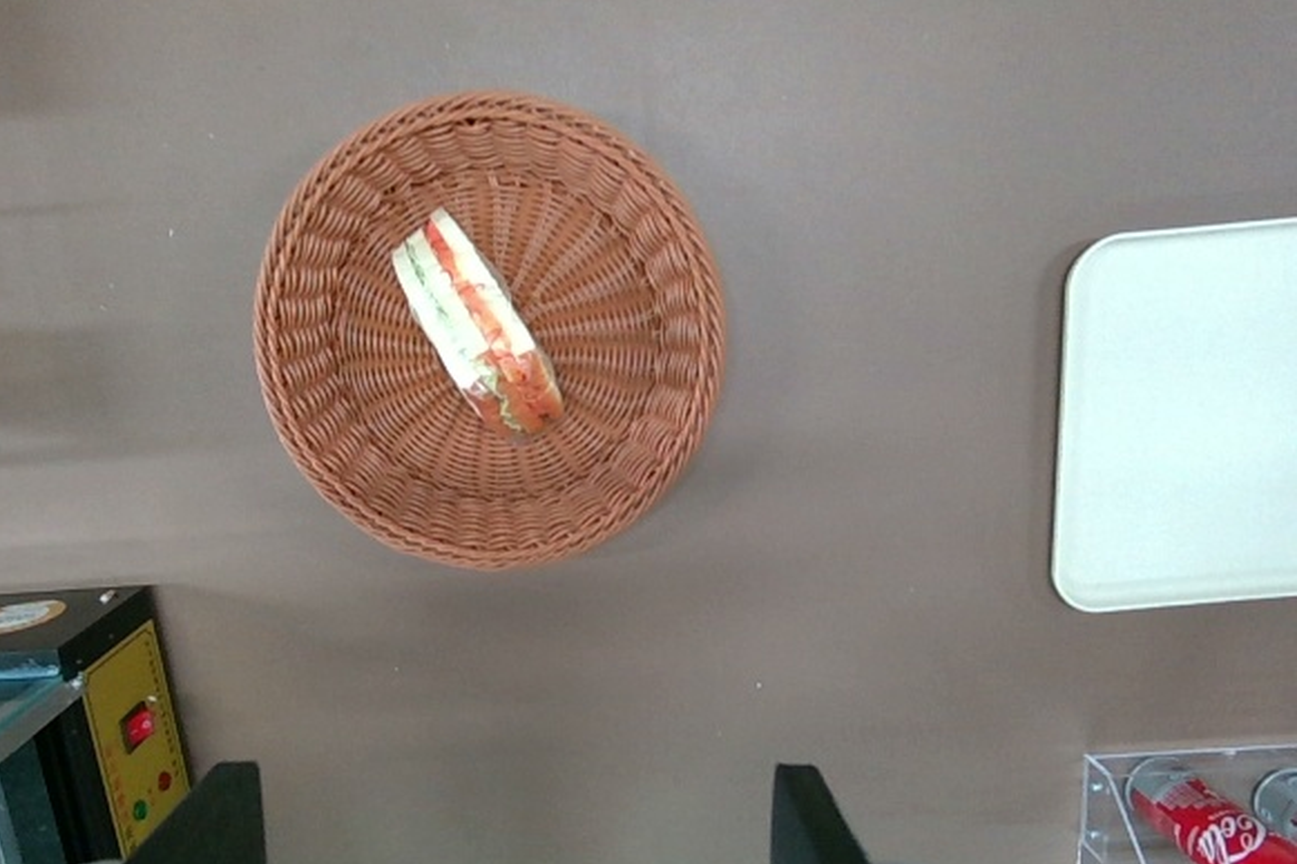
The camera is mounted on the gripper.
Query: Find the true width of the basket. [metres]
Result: 0.294 m
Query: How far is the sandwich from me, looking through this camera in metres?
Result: 0.485 m
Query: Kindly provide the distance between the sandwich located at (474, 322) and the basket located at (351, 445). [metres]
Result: 0.155 m
